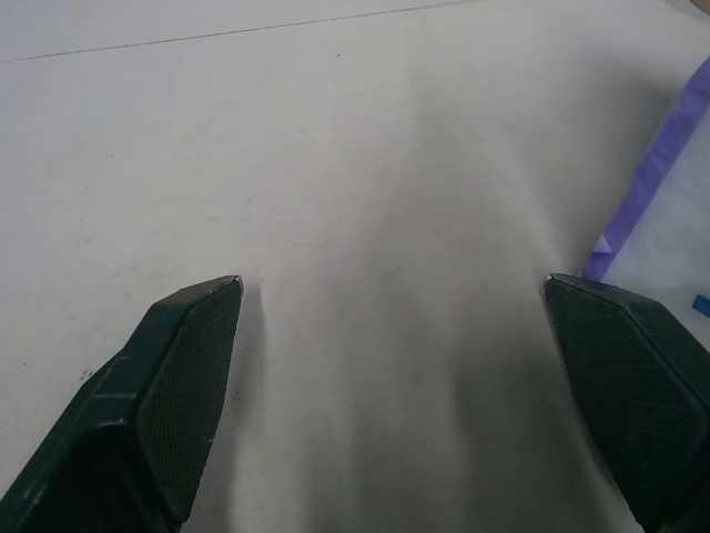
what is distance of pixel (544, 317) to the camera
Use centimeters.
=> 10.1 cm
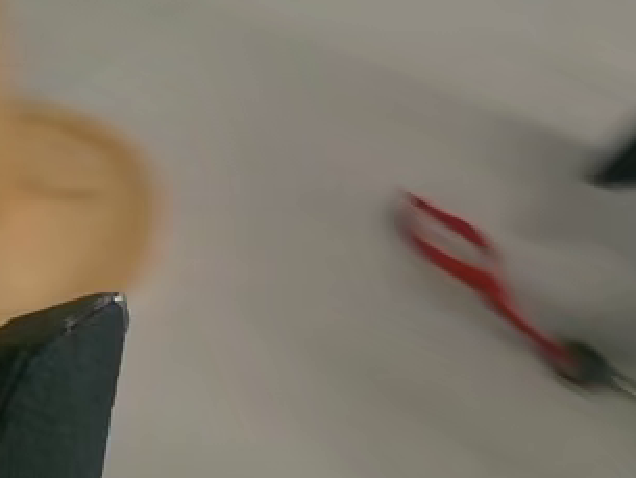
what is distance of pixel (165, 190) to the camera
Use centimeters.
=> 34.0 cm
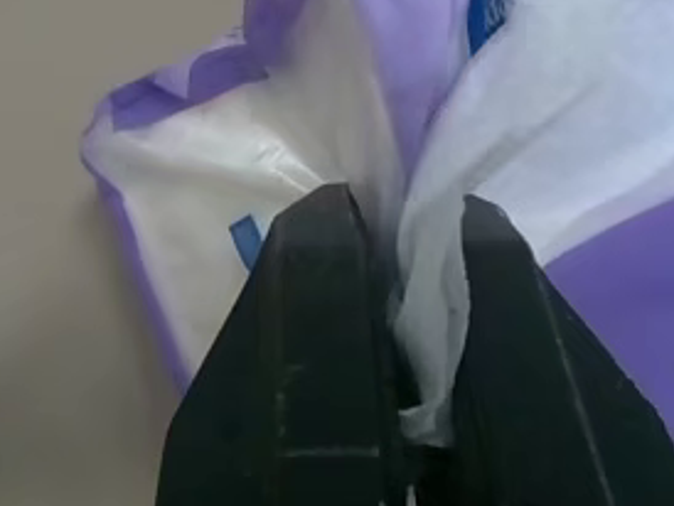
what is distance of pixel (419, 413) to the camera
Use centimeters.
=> 7.0 cm
